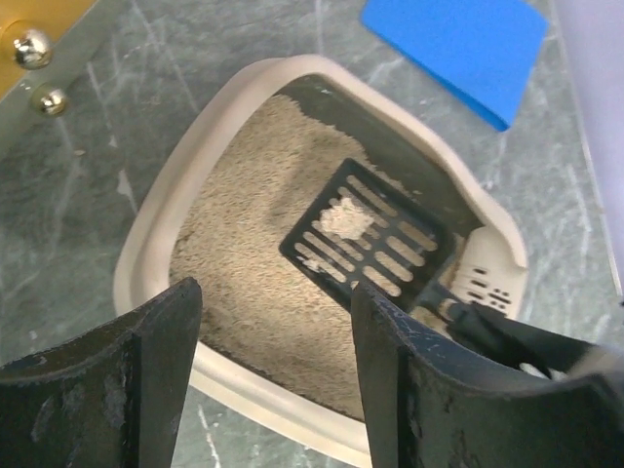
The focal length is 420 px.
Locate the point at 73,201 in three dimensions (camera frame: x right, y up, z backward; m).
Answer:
(-0.193, 0.026, -0.330)

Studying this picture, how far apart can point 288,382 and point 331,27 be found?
14.17 inches

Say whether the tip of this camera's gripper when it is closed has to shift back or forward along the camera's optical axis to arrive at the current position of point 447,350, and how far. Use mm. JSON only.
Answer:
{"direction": "back", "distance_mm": 61}

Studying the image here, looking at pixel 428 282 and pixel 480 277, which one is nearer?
pixel 428 282

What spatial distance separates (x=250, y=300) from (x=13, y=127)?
221 millimetres

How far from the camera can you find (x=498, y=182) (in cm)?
53.4

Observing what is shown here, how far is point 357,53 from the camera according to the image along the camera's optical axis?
453 millimetres

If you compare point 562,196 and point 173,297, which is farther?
point 562,196

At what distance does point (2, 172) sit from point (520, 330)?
39.5 cm

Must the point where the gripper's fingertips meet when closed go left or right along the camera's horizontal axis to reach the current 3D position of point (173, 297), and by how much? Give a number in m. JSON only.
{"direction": "left", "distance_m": 0.026}

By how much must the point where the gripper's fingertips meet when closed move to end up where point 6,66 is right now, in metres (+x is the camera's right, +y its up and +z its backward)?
(-0.150, 0.108, -0.066)

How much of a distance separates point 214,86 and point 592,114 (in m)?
0.564

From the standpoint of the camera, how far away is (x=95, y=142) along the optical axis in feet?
1.112

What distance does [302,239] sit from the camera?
33.3cm

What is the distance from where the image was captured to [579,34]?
0.626 metres

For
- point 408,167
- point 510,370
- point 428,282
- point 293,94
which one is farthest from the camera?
point 408,167

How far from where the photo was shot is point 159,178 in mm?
323

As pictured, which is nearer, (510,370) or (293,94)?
(510,370)

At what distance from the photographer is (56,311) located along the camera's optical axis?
0.320 metres

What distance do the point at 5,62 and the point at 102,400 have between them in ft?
0.729

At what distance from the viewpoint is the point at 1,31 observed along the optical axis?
7.55 inches

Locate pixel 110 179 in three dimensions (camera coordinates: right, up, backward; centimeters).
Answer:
(-16.8, 4.5, -34.3)

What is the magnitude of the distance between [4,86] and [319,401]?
0.347 meters

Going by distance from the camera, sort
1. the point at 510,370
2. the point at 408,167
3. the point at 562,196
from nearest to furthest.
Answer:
the point at 510,370, the point at 408,167, the point at 562,196

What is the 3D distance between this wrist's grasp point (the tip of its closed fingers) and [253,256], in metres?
0.233

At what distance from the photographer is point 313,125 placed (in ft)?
1.322

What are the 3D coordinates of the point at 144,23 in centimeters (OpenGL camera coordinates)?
(-14.6, 18.4, -36.0)
